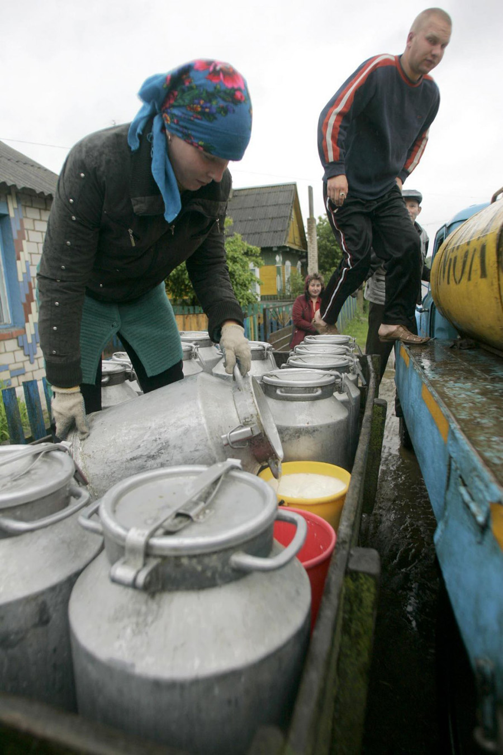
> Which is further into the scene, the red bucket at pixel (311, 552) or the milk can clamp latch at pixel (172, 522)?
the red bucket
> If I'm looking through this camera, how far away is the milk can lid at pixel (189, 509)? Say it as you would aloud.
sixty-nine centimetres
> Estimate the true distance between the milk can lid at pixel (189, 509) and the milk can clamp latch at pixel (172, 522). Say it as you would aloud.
three centimetres
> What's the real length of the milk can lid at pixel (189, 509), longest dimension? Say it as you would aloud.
twenty-three centimetres
